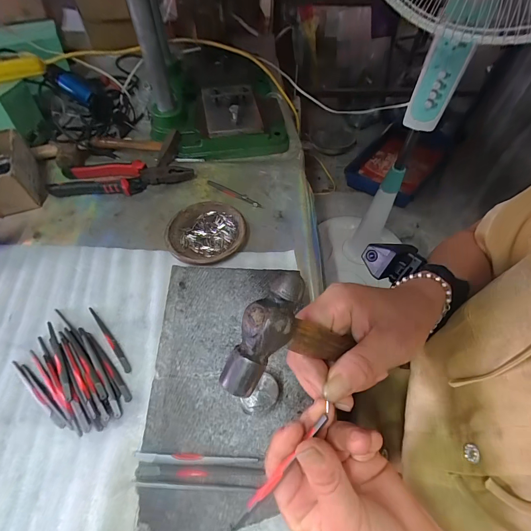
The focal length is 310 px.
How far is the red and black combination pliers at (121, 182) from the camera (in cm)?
50.7
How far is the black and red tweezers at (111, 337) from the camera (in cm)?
36.9
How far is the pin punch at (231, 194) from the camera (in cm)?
50.6
